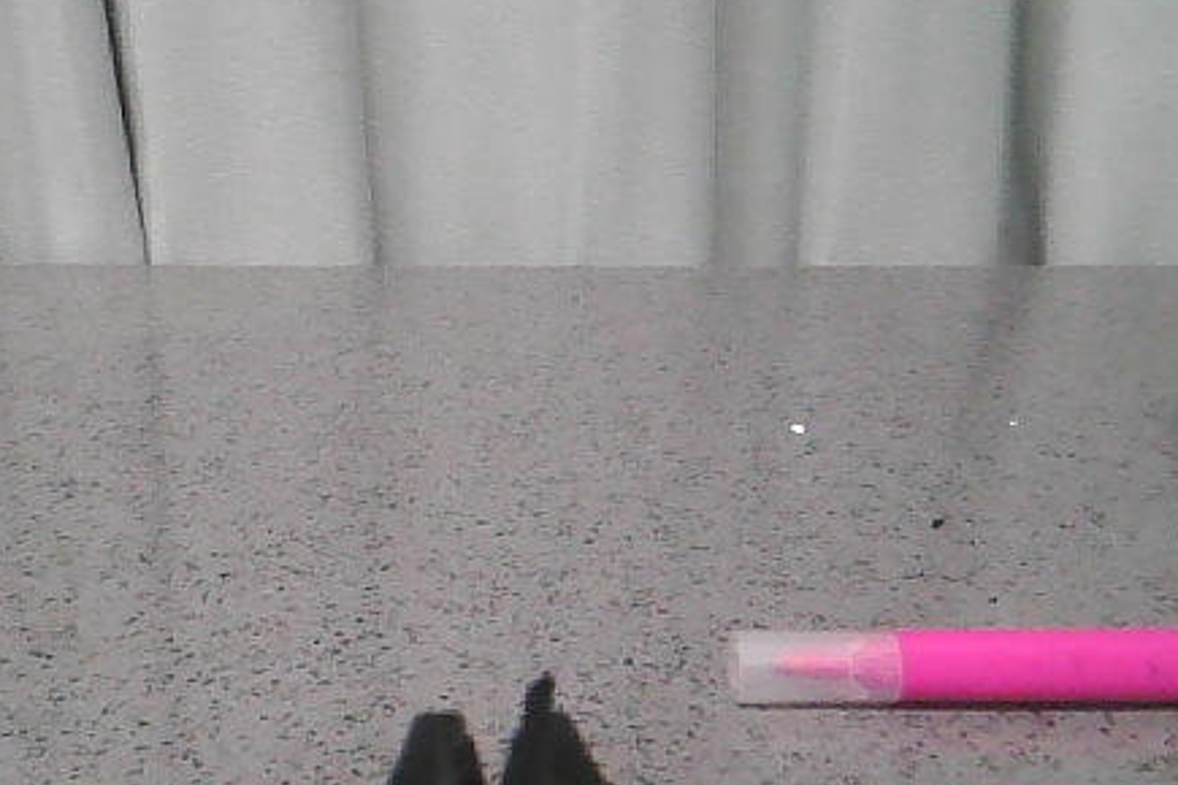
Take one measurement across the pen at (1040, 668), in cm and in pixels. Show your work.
True size ~ 1.6 cm
Edges: (1040, 628), (1041, 704)
Size in the image = sqrt((1041 - 1040)**2 + (704 - 628)**2) = 76 px
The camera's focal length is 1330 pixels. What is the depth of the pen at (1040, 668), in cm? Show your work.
Distance from the camera = focal length * true size / size in the image = 1330 * 1.6 / 76 = 28.0 cm
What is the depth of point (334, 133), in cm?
59.8
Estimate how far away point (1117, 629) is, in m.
0.29
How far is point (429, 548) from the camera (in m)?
0.36
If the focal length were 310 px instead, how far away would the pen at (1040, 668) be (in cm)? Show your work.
Distance from the camera = focal length * true size / size in the image = 310 * 1.6 / 76 = 6.5 cm
